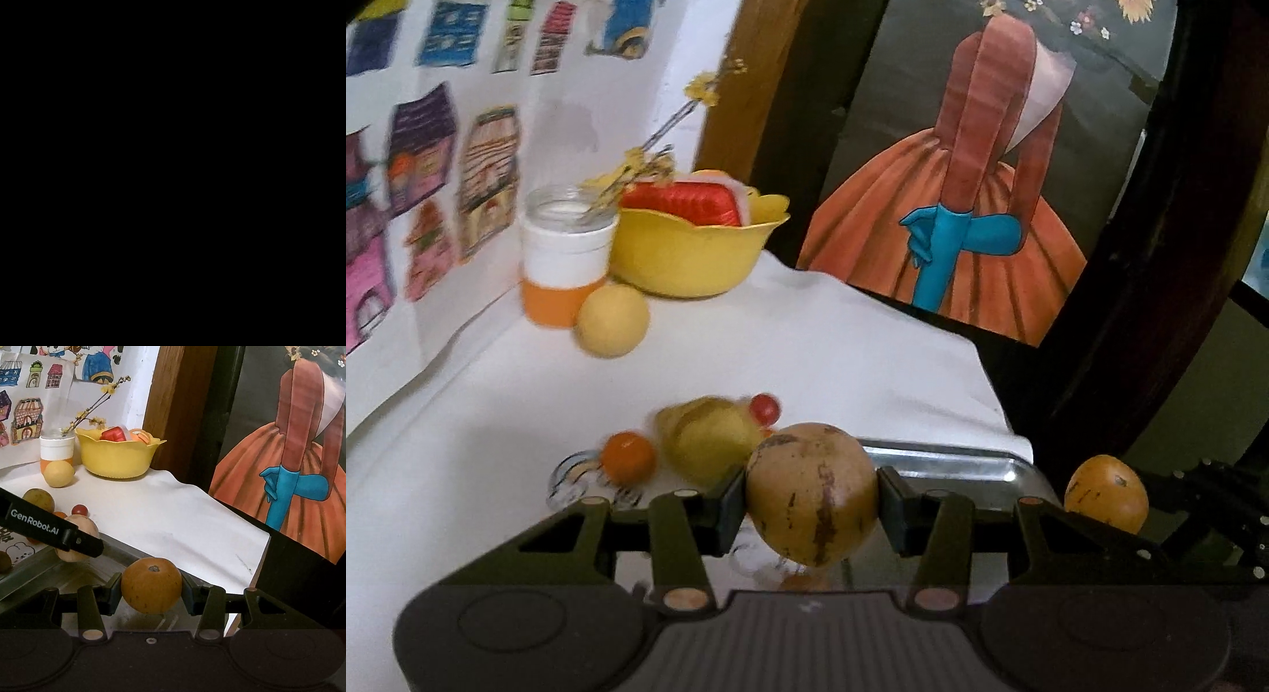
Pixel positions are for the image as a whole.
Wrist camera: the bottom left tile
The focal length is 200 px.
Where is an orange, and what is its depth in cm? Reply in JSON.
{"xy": [151, 585], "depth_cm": 11.6}
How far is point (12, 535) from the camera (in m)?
0.227
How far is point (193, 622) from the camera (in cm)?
17.4
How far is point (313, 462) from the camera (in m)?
0.452
